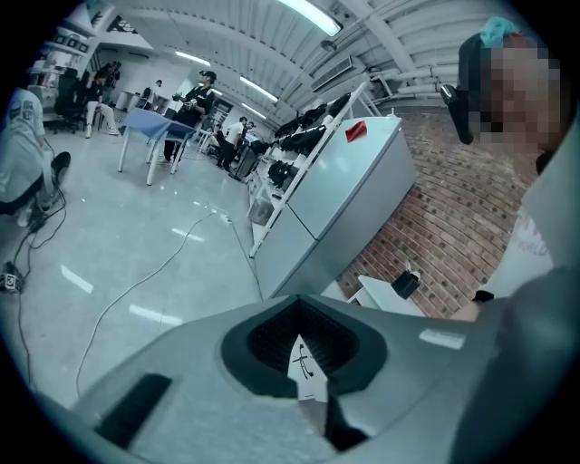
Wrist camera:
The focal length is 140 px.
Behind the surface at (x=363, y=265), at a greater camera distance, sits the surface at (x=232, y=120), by 313.1 centimeters.
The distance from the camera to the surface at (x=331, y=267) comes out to 103.6 centimeters.
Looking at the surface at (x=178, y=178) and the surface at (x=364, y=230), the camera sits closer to the surface at (x=364, y=230).
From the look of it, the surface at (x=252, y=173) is 360.1 centimeters from the camera.
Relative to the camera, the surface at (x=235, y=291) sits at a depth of 94.6 centimeters.
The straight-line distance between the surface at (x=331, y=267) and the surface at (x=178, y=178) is 254.3 centimeters.
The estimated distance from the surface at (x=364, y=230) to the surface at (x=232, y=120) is 614.0 centimeters.
